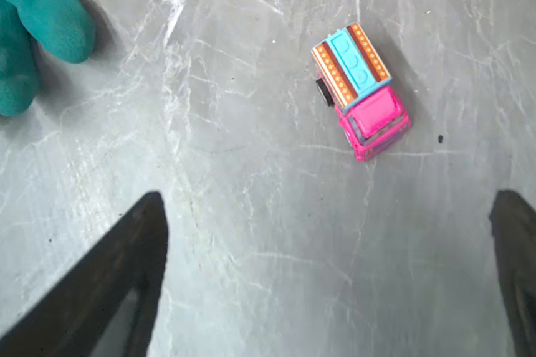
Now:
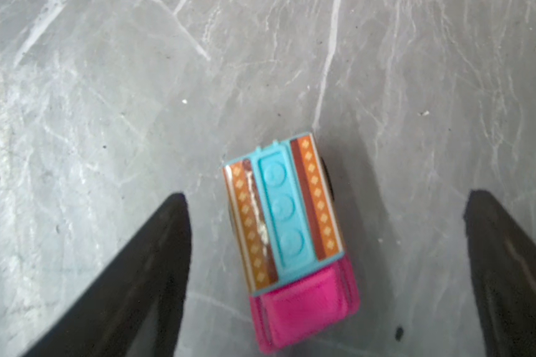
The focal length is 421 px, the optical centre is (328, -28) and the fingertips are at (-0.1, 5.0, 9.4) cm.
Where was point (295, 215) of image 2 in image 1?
[359, 63]
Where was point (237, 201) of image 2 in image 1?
[325, 64]
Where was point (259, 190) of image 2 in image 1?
[335, 55]
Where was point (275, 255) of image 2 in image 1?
[353, 85]
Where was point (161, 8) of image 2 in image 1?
out of view
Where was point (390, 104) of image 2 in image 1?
[403, 12]
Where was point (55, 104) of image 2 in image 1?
[196, 62]
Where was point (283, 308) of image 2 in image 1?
[363, 113]
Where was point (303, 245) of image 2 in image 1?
[367, 76]
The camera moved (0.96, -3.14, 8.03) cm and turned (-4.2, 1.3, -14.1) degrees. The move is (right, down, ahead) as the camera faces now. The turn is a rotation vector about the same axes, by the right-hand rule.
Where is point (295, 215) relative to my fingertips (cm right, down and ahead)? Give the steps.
Same point in image 1: (359, 63)
Lens distortion: small
Corrected for the turn = (359, 63) rotated by (4.2, -1.3, 14.1) degrees = (330, 35)
Disparity in y = 35 − 215 = -180 px
Pixels from centre = 35 − (-28) = 63 px
Depth = (focal length × move down − pixels from centre × move ahead) / disparity = (421 × (-3.14) − 63 × 8.03) / (-180) = (-1321.94 − 505.89) / (-180) = -1827.83 / (-180) = 10.2 cm
Right of the camera ≈ -0.8 cm
Down from the camera ≈ 5.5 cm
Offset = (right, down, depth) − fingertips = (-0.8, 5.5, 10.2) − (-0.1, 5.0, 9.4) = (-0.7, 0.5, 0.8) cm
Between the fingers? yes
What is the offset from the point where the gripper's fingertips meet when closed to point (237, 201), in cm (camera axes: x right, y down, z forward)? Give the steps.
Same point in image 1: (325, 64)
Lens distortion: small
Corrected for the turn = (325, 64) rotated by (4.2, -1.3, 14.1) degrees = (297, 28)
Disparity in y = 28 − 201 = -173 px
Pixels from centre = 28 − (-28) = 56 px
Depth = (focal length × move down − pixels from centre × move ahead) / disparity = (421 × (-3.14) − 56 × 8.03) / (-173) = (-1321.94 − 449.68) / (-173) = -1771.62 / (-173) = 10.2 cm
Right of the camera ≈ -2.2 cm
Down from the camera ≈ 5.2 cm
Offset = (right, down, depth) − fingertips = (-2.2, 5.2, 10.2) − (-0.1, 5.0, 9.4) = (-2.1, 0.2, 0.8) cm
Between the fingers? maybe
